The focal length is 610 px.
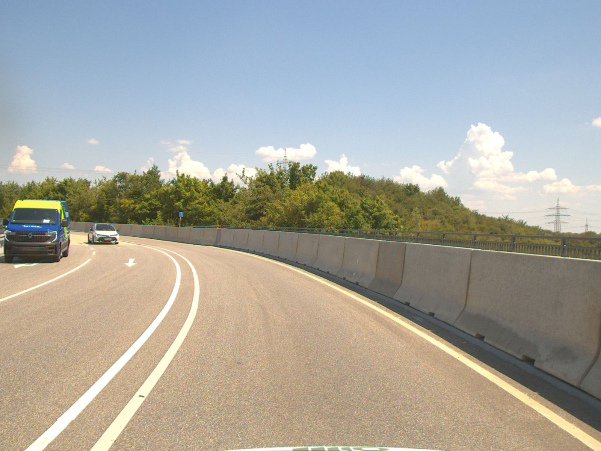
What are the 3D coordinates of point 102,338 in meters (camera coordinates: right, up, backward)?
(-2.70, -1.46, -8.30)

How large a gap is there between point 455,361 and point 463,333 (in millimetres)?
1791

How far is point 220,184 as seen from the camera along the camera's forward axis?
67036mm

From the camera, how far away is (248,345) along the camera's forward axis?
770 cm

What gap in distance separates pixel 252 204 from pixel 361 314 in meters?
46.2

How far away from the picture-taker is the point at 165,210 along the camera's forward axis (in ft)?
250

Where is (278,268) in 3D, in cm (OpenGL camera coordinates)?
(-77, -144, -2144)

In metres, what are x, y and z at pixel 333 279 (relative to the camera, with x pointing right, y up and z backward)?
(0.94, -1.46, -17.34)

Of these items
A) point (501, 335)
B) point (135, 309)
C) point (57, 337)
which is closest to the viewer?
point (501, 335)

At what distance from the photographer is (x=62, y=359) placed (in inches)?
270

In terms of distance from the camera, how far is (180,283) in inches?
633

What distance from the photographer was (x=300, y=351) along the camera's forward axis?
7355mm

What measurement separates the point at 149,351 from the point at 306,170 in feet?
156

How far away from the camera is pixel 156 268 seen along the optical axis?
2170 centimetres

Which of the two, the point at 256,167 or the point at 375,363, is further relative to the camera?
the point at 256,167

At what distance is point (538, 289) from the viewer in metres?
6.91

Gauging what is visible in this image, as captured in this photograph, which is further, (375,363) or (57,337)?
(57,337)

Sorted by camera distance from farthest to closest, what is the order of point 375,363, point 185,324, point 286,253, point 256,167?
point 256,167 → point 286,253 → point 185,324 → point 375,363

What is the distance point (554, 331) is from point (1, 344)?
668 centimetres

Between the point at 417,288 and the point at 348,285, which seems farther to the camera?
the point at 348,285

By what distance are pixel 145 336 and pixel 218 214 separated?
56441 mm

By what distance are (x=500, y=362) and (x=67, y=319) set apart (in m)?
6.72

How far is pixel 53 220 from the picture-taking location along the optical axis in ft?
84.8
